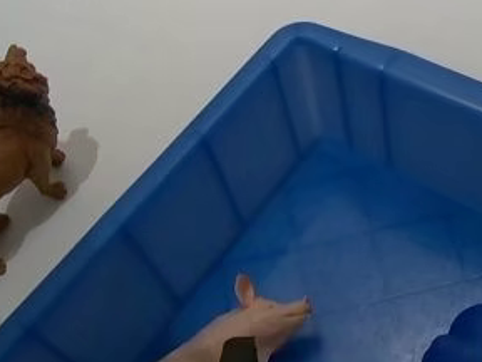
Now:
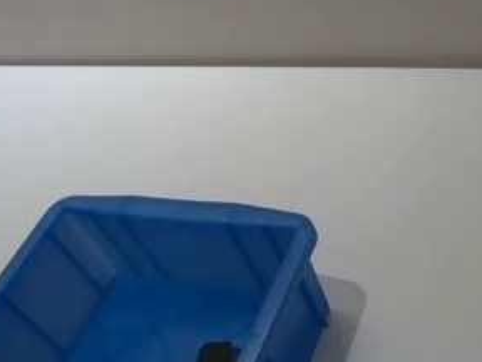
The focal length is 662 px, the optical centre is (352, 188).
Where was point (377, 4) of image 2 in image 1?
out of view
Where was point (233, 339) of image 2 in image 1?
[474, 280]
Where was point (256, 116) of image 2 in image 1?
out of view
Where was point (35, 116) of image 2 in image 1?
out of view
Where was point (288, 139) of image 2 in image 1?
out of view
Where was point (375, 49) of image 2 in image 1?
out of view
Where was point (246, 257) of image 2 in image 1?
out of view
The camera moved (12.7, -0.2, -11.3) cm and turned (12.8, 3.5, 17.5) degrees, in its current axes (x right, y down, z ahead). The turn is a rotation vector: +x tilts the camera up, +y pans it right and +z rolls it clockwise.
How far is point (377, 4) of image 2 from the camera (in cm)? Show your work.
In image 1: out of view, so can't triangulate
Depth by eye ≈ 51.4 cm
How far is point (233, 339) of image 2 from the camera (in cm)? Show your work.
In image 1: (474, 280)
Lens distortion: small
With the camera's turn undone = (474, 280) rotated by (-12.8, -3.5, -17.5) degrees = (484, 396)
Parallax in x = 484 − 233 = 251 px
Pixels from centre = 484 − 352 = 132 px
Depth = (focal length × move right − pixels from centre × move ahead) ÷ parallax = (662 × 12.7 − 132 × (-11.3)) ÷ 251 = (8407.4 − (-1491.6)) ÷ 251 = 9899 ÷ 251 = 39.4 cm
